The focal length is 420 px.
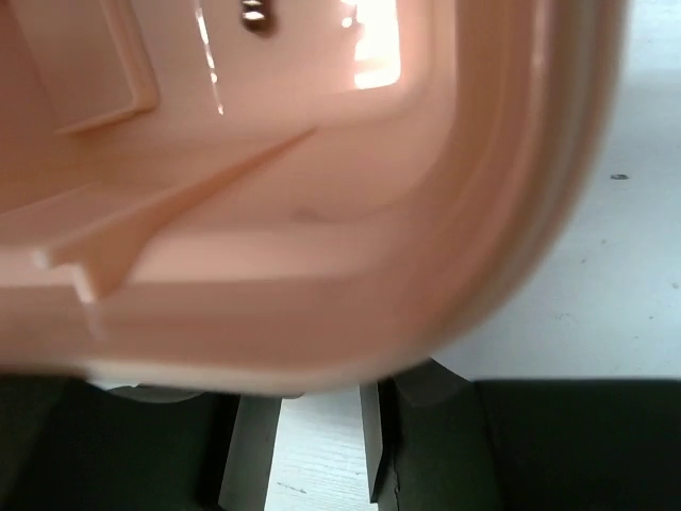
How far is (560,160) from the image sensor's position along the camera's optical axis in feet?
0.388

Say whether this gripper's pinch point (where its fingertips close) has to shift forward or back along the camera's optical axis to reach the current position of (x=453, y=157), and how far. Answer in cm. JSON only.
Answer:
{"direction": "back", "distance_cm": 2.7}

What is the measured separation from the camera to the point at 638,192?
0.387 ft

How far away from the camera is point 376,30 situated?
0.381 feet

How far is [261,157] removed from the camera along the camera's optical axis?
13.7cm

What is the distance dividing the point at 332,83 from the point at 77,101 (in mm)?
95

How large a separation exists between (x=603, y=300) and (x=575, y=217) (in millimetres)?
30

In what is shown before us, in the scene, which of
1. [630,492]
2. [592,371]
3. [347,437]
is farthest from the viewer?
[347,437]

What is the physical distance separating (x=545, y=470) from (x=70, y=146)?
7.06 inches

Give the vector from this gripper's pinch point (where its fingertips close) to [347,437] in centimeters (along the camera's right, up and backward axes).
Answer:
(0.9, -6.1, -3.5)

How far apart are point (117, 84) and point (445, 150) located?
4.42 inches

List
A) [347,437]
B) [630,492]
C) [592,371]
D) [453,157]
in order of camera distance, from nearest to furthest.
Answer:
[630,492], [453,157], [592,371], [347,437]

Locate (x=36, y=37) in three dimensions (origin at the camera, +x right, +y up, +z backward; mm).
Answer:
(-103, 76, -140)

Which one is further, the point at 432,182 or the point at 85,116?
the point at 85,116

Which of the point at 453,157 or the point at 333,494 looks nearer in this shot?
the point at 453,157

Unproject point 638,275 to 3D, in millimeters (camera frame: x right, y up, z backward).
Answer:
(92, -4, -127)

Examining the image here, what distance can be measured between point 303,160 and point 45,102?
0.323 ft

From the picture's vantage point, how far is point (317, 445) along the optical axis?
191 millimetres

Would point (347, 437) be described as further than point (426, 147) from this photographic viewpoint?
Yes

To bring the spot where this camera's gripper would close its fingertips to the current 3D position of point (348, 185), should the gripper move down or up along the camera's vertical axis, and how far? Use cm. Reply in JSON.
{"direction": "up", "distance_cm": 4.0}

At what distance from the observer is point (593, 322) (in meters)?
0.136

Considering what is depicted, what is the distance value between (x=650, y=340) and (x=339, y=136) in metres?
0.120

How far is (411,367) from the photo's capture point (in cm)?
8.6

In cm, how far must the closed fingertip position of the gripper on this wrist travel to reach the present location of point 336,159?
5.2

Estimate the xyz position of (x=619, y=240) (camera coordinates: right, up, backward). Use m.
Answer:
(0.084, 0.007, -0.124)

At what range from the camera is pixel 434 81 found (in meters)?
0.118

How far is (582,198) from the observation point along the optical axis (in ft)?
0.402
